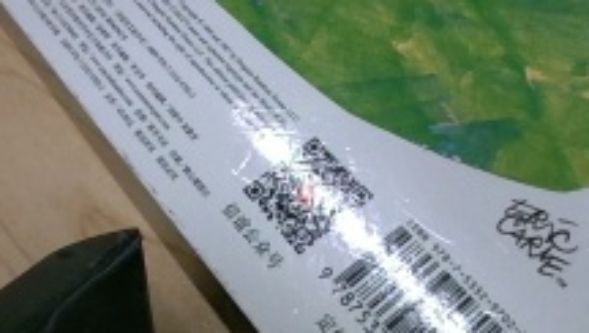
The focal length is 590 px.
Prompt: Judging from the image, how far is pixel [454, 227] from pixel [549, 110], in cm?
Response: Roughly 2.4 cm.

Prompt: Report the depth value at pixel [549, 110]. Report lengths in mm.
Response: Roughly 85 mm.

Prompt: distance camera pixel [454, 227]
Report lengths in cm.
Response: Roughly 8.0 cm.

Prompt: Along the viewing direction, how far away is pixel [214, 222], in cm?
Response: Roughly 9.8 cm.

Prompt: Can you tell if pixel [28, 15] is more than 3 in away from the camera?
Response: Yes.

